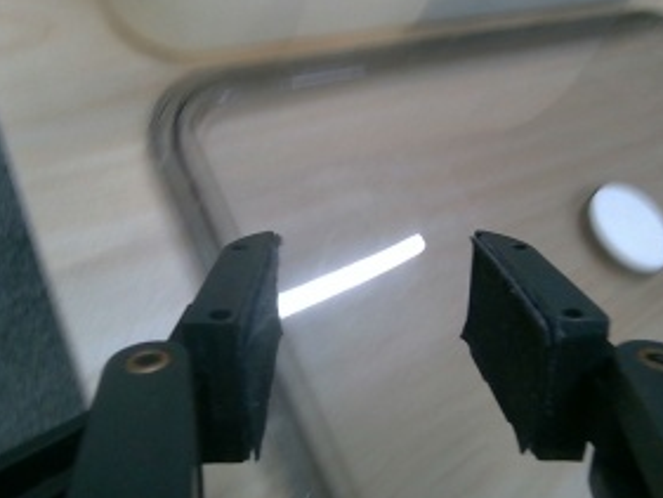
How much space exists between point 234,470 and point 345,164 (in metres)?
0.098

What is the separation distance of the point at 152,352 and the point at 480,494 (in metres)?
0.100

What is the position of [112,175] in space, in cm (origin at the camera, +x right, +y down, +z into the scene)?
(-6.2, -2.1, 14.3)

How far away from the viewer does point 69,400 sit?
68.8cm

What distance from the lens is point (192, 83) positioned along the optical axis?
0.165m

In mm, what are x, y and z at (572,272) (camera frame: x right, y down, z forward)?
(83, 8, 177)

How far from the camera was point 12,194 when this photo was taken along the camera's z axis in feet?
2.578

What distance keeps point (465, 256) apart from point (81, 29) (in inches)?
5.71

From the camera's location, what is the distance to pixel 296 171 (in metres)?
0.162

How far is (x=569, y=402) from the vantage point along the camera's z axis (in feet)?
0.212

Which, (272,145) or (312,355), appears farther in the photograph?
(272,145)

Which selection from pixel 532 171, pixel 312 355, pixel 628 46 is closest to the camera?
pixel 312 355

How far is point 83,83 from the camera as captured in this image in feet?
0.505

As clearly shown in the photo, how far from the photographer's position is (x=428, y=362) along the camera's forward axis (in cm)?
14.6

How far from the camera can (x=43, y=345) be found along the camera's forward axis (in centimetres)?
70.8

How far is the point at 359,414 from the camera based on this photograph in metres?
0.134

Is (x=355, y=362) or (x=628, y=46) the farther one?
(x=628, y=46)

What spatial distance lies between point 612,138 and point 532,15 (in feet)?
0.236

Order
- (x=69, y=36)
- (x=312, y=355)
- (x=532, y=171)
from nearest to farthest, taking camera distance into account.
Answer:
(x=312, y=355) < (x=69, y=36) < (x=532, y=171)

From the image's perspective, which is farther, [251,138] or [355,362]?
[251,138]

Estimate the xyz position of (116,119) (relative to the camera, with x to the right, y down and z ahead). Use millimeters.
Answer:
(-64, -39, 151)

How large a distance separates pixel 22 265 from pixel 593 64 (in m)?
0.777

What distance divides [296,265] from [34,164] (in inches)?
3.05
